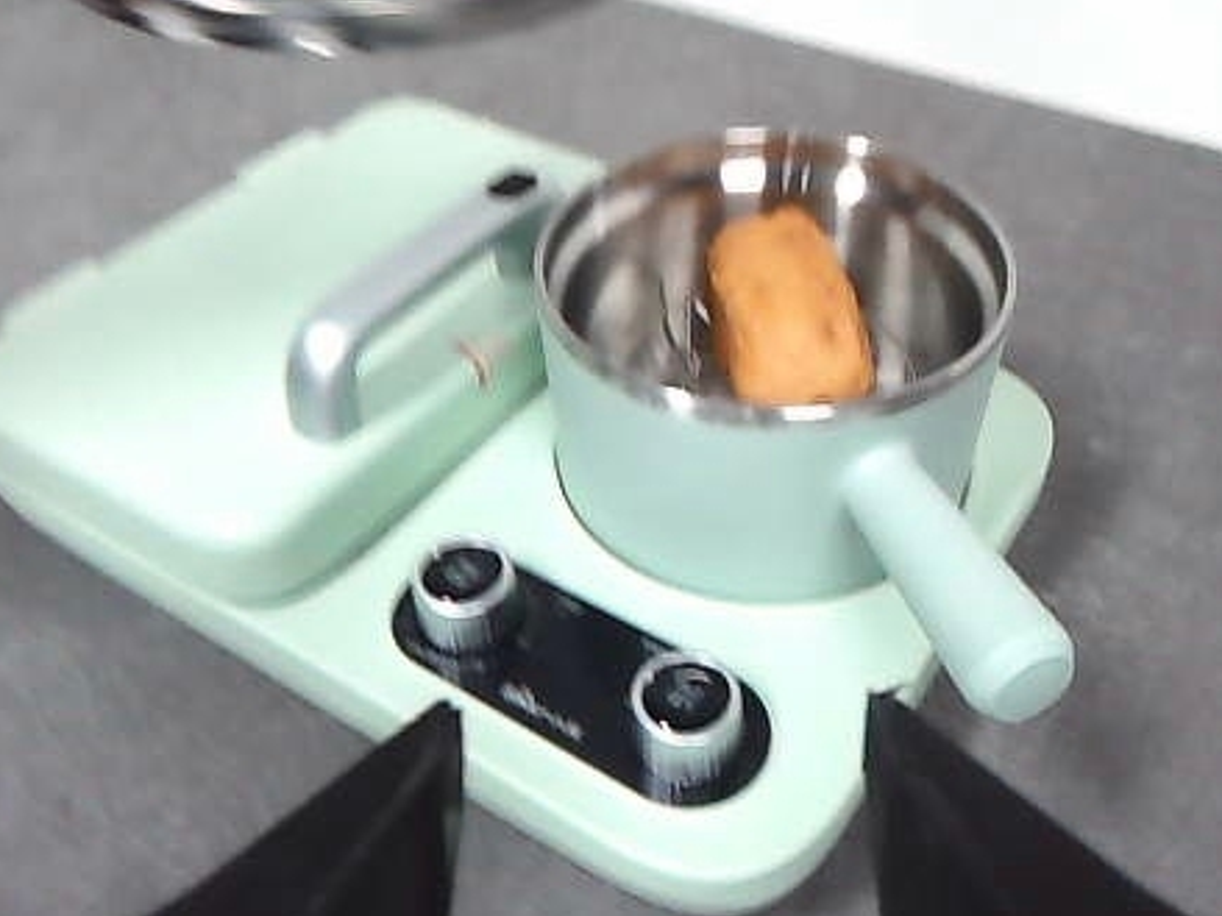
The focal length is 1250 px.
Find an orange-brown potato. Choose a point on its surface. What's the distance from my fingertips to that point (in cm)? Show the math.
Where the fingertips would meet: pixel (669, 740), depth ≈ 12.3 cm
Orange-brown potato: pixel (789, 329), depth ≈ 39.5 cm
Forward = object depth - fingertip depth = 39.5 - 12.3 = 27.2 cm
Right of the fingertips ≈ 4.0 cm
Down from the fingertips ≈ -6.4 cm
Total distance = √(forward² + right² + down²) = √(27.2² + 4.0² + (-6.4)²) = 28.2 cm
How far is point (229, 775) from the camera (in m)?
0.428
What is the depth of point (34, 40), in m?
0.830
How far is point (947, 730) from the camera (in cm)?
43.8
